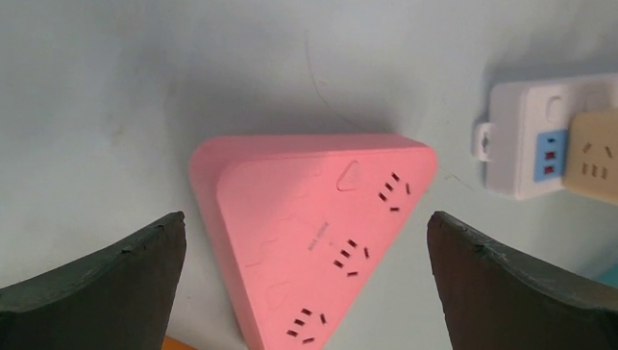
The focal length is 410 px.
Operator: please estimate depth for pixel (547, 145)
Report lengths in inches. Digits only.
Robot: 10.9
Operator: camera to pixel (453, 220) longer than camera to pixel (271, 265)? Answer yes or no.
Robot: No
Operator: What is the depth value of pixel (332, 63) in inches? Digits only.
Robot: 8.9
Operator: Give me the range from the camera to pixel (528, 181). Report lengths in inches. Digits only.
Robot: 10.9
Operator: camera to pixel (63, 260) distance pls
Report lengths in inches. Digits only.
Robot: 7.4
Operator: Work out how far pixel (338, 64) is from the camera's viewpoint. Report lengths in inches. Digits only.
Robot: 9.0
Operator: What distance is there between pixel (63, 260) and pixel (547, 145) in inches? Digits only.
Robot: 11.5
